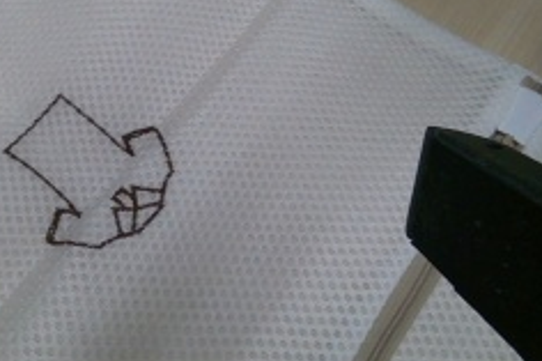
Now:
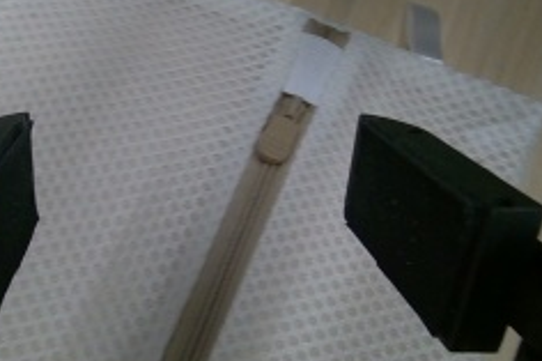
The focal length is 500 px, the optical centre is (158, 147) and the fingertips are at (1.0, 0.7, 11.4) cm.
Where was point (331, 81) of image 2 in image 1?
[540, 128]
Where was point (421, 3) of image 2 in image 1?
out of view
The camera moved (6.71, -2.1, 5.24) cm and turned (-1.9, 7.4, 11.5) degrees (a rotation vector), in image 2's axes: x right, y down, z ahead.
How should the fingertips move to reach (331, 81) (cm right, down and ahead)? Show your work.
Match in image 1: (540, 128)
Lens distortion: small
Corrected for the turn = (540, 128) rotated by (1.9, -7.4, -11.5) degrees = (436, 50)
Disparity in x = 436 - 331 = 105 px
Pixels from centre = 436 - 158 = 278 px
Depth = (focal length * move right - pixels from centre * move ahead) / disparity = (500 * 6.71 - 278 * 5.24) / 105 = (3355 - 1456.72) / 105 = 1898.28 / 105 = 18.1 cm
Right of the camera = (x - centre x) * depth / focal length = (331 - 158) * 18.1 / 500 = 6.3 cm
Down from the camera = (y - centre y) * depth / focal length = (81 - 147) * 18.1 / 500 = -2.4 cm
Offset = (right, down, depth) - fingertips = (6.3, -2.4, 18.1) - (1.0, 0.7, 11.4) = (5.3, -3.1, 6.7) cm
If I closed now, would that point be between the fingertips? no
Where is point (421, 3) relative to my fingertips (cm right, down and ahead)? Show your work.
Match in image 1: out of view, so can't triangulate
Depth by eye: about 19.1 cm
Right of the camera = (x - centre x) * depth / focal length = (421 - 158) * 19.1 / 500 = 10.0 cm
Down from the camera = (y - centre y) * depth / focal length = (3 - 147) * 19.1 / 500 = -5.5 cm
Offset = (right, down, depth) - fingertips = (10.0, -5.5, 19.1) - (1.0, 0.7, 11.4) = (9.0, -6.2, 7.7) cm
If I closed now, would that point be between the fingertips? no
